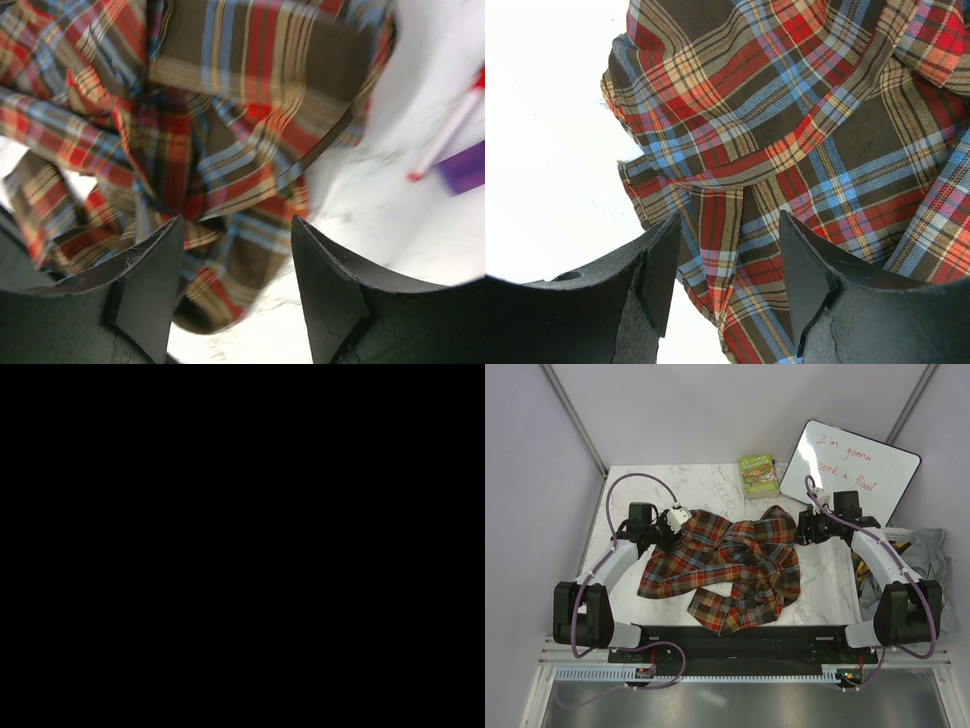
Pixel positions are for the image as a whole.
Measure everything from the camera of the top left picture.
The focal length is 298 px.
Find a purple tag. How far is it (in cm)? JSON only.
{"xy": [455, 158], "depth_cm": 20.5}
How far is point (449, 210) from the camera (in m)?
0.218
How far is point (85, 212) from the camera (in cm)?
36.1
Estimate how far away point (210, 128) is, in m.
0.254
